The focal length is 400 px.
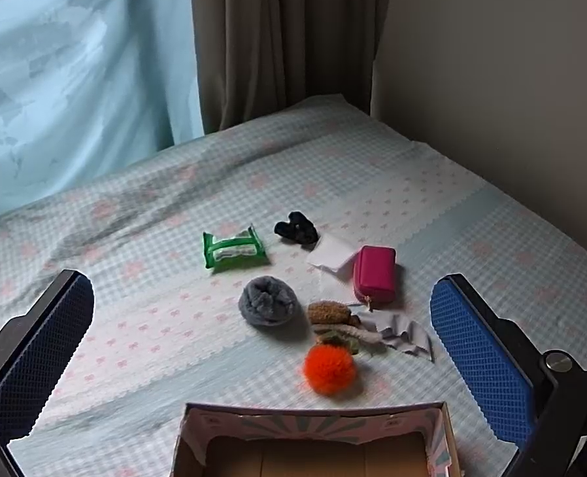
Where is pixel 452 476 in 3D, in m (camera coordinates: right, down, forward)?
(0.181, 0.279, 0.376)

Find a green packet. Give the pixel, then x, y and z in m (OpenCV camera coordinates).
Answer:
[233, 248], at (-0.106, 0.019, 0.711)

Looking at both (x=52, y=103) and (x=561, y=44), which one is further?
(x=52, y=103)

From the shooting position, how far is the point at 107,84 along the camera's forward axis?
3.120 ft

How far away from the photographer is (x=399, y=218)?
2.647 ft

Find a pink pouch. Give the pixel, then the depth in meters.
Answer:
(374, 275), 0.661 meters

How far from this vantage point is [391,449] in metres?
0.485

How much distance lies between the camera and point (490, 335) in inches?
3.50

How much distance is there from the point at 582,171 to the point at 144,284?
3.170 feet

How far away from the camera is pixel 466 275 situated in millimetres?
699

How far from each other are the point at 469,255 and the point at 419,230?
0.379ft

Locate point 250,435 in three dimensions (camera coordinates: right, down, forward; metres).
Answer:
(-0.051, 0.263, 0.487)

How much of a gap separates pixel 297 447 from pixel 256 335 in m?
0.198

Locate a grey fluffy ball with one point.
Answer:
[268, 300]

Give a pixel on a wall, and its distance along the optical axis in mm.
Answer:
[557,21], 639 mm

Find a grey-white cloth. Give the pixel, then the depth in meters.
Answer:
(401, 337), 0.619 meters

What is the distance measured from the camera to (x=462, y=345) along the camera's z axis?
0.101 meters

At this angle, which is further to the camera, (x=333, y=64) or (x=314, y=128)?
(x=333, y=64)

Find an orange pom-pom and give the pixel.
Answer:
(329, 367)

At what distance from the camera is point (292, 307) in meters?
0.615

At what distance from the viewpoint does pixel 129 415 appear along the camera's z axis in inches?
20.36

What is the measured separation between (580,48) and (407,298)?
25.01 inches

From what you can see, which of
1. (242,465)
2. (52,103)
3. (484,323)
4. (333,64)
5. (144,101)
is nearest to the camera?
(484,323)
